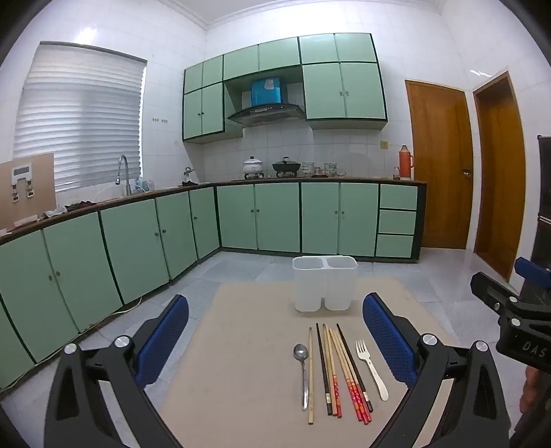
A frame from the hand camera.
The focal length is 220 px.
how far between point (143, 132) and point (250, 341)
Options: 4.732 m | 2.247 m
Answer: 2.247 m
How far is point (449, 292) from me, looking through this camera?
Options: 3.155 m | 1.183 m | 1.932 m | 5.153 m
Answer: 1.183 m
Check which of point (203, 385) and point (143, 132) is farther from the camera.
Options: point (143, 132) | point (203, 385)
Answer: point (143, 132)
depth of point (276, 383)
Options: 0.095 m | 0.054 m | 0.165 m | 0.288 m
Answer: 0.288 m
